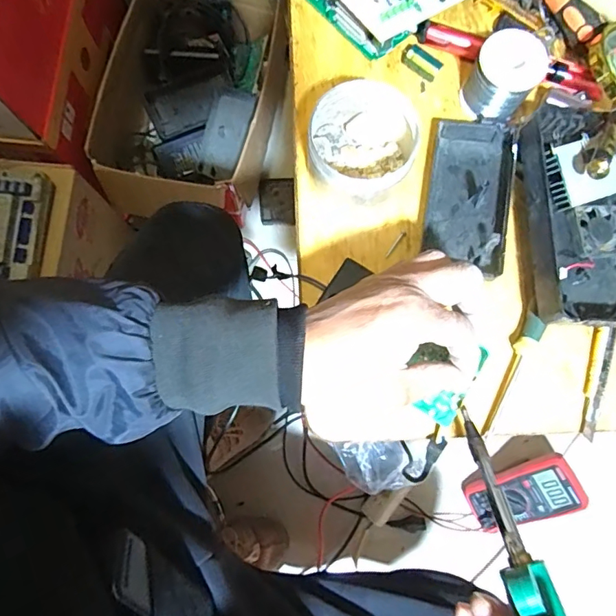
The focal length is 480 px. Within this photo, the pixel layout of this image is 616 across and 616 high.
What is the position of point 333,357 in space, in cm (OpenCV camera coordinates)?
(1.5, 2.9, 27.9)

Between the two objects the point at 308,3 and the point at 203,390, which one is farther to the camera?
the point at 308,3

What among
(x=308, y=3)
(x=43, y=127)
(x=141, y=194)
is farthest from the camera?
(x=141, y=194)

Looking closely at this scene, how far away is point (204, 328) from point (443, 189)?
24.6 centimetres

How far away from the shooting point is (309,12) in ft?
1.45

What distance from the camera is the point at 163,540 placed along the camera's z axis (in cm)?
42.3

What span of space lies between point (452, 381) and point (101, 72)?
0.82m

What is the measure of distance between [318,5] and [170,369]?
14.40 inches

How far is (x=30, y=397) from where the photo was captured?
0.27 m

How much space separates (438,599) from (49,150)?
0.78 meters

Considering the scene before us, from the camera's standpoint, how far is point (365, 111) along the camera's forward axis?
0.40 metres

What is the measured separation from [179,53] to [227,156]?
0.21 meters

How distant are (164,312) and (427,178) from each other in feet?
0.82

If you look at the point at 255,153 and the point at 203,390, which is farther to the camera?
the point at 255,153

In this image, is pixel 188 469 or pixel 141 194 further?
pixel 141 194

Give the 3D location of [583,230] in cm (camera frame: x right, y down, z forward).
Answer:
(21.2, -6.0, 37.3)

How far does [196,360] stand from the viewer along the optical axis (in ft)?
0.88

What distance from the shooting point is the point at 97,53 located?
0.82 metres

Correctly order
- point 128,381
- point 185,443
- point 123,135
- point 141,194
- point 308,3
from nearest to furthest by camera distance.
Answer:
1. point 128,381
2. point 308,3
3. point 185,443
4. point 141,194
5. point 123,135

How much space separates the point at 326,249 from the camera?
1.313 feet

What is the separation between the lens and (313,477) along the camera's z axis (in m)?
0.87

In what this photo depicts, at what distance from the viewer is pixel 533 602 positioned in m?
0.26

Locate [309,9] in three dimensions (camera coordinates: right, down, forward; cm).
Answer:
(0.1, -27.2, 44.1)
